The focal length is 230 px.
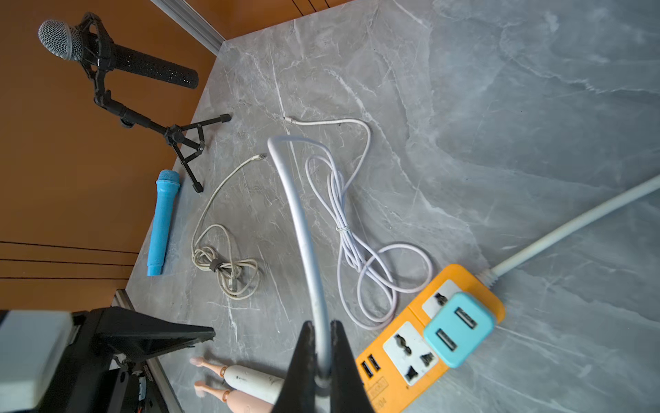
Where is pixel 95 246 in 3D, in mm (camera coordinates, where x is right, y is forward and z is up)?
(-589, 598, -109)

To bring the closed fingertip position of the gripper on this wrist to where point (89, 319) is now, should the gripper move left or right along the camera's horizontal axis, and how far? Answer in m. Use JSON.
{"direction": "left", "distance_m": 0.176}

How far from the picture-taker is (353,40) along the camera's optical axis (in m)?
0.38

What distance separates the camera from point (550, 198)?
0.20 m

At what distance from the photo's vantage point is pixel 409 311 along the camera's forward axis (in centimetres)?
20.6

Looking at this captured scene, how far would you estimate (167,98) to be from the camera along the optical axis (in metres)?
0.63

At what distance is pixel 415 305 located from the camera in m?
0.20

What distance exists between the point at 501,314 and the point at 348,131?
257 millimetres

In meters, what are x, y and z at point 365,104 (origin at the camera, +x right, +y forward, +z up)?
(0.061, 0.330, 0.130)

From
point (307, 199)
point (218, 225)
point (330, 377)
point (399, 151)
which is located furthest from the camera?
point (218, 225)

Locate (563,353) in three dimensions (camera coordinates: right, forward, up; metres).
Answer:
(0.177, 0.170, -0.104)

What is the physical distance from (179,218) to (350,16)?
536 mm

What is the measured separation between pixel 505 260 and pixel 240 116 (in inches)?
20.27

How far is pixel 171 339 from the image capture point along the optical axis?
21.4cm

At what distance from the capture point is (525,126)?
0.713 feet

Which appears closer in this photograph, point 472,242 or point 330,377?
point 330,377

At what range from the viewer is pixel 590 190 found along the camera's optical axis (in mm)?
183

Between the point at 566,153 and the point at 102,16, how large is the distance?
0.86 metres

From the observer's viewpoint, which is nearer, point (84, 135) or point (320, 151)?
point (320, 151)

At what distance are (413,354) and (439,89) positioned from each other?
10.39 inches

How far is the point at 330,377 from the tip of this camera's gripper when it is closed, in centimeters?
2.3

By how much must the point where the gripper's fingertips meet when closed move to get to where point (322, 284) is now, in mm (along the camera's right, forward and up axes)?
(-1, 199, -47)

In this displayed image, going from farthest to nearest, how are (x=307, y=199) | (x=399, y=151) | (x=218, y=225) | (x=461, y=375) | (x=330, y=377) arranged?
1. (x=218, y=225)
2. (x=307, y=199)
3. (x=399, y=151)
4. (x=461, y=375)
5. (x=330, y=377)

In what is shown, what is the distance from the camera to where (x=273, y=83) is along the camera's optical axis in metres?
0.47

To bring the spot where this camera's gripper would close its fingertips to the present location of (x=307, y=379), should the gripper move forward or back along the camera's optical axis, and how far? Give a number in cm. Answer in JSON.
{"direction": "back", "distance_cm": 3.0}

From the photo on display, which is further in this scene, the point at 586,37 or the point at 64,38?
the point at 64,38

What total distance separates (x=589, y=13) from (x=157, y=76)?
644 millimetres
